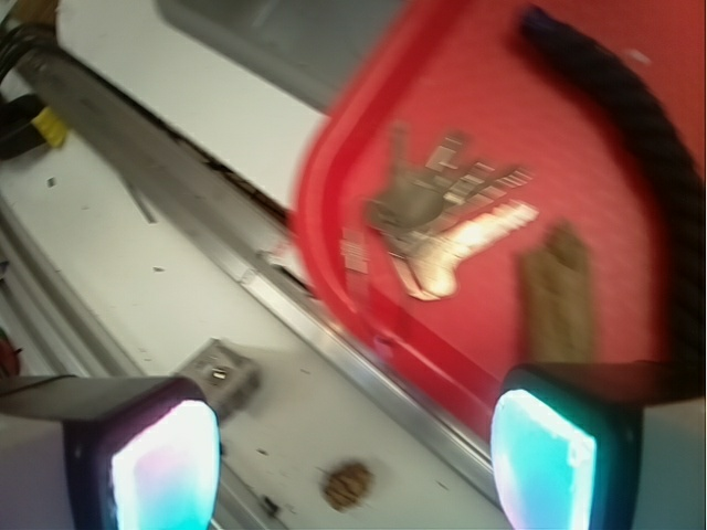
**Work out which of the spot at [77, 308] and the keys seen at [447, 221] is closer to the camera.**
The keys seen at [447, 221].

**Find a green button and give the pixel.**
Not in frame.

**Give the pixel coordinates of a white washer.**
Can't see any white washer.

